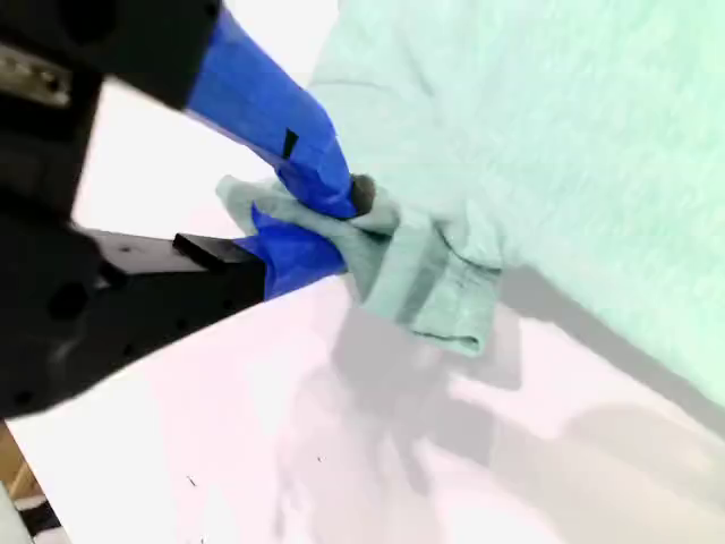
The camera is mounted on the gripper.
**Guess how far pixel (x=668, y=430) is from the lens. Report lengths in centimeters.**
9.9 cm

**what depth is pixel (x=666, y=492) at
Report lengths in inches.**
3.9 in

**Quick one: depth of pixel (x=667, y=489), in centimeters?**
9.9 cm

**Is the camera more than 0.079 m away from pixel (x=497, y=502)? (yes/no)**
Yes

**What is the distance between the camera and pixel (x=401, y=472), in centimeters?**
13.9 cm

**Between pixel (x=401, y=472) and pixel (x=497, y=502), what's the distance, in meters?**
0.031 m

